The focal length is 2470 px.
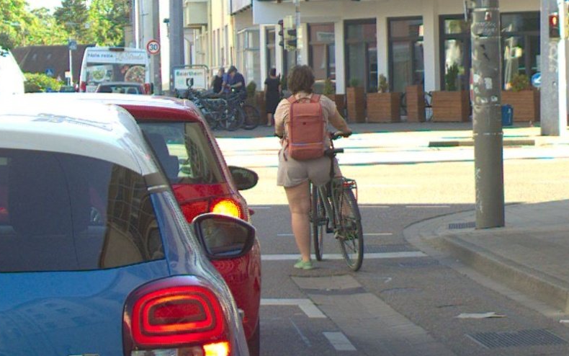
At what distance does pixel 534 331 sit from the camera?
15.1 m

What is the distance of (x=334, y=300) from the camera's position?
17906 millimetres

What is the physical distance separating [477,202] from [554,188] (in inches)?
107

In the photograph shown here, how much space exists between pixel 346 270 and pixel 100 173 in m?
14.3

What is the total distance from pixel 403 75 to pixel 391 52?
5415mm

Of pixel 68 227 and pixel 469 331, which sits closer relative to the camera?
pixel 68 227

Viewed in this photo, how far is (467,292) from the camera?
59.0 feet

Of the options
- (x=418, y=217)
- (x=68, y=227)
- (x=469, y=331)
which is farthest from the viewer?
(x=418, y=217)

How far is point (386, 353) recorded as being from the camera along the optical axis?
14.4 meters

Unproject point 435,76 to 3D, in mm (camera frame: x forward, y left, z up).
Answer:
(71586, -4374, 2934)

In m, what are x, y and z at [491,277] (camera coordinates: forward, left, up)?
(19.20, -1.61, -0.77)

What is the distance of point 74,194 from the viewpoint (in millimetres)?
5868

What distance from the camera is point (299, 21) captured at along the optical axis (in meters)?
77.8

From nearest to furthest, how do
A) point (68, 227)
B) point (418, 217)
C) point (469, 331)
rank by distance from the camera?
point (68, 227), point (469, 331), point (418, 217)

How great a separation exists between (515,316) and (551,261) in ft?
9.21

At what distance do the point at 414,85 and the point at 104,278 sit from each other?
66693 millimetres

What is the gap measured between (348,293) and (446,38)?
5204 centimetres

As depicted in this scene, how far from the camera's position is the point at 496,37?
229 feet

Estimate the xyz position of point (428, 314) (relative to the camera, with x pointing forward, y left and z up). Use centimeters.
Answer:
(1655, -96, -91)

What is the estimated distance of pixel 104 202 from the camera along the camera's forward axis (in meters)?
5.79

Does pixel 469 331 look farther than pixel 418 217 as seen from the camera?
No

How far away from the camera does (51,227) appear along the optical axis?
5.73 m
